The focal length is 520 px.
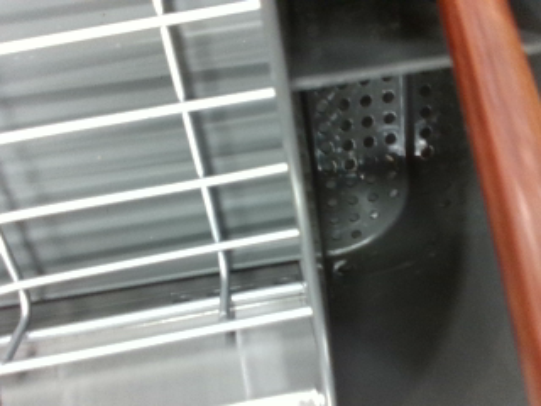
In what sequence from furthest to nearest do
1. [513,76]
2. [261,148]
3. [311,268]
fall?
[261,148] > [311,268] > [513,76]

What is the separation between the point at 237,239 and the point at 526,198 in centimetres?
17.8

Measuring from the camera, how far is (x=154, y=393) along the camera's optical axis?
0.17 meters

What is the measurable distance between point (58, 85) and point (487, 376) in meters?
0.17

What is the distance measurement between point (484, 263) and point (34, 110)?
16.9cm

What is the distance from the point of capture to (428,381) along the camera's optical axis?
0.15 meters

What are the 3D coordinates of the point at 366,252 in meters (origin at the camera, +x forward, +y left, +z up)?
(0.212, -0.036, -0.021)

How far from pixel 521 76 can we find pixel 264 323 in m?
0.15

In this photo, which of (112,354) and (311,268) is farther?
(112,354)

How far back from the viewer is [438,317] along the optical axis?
162 millimetres

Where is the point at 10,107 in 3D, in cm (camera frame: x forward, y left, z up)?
(19.9, 10.2, 3.6)

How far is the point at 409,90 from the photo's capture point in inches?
7.34

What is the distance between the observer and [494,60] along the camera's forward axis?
0.07 metres

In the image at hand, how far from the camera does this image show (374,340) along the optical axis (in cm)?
17.1

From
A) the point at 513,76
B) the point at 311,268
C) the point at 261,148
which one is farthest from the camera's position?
the point at 261,148

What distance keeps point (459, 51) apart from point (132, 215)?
0.584ft

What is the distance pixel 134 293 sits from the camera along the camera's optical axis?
23.0 cm

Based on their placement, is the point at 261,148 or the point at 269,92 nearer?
the point at 269,92

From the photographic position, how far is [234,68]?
19.6cm

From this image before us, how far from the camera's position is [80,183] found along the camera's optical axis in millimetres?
216

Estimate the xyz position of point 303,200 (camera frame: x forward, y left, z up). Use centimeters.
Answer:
(9.3, -0.4, 0.0)

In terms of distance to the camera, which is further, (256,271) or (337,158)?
(256,271)

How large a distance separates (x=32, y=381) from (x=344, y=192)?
0.14 m
